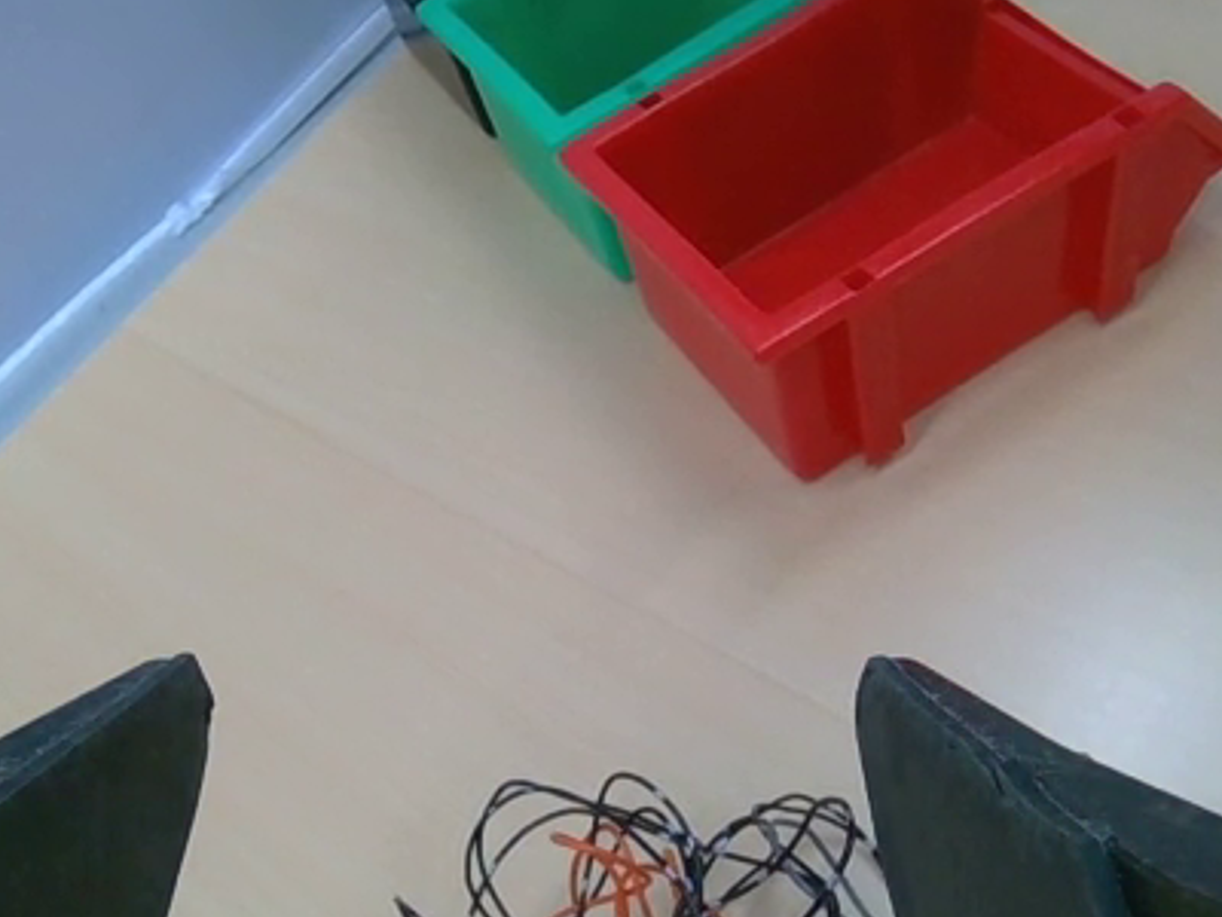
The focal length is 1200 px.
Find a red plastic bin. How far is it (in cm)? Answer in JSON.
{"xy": [896, 181], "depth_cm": 44.2}
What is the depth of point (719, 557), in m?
0.380
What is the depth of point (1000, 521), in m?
0.358
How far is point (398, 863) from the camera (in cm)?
35.5
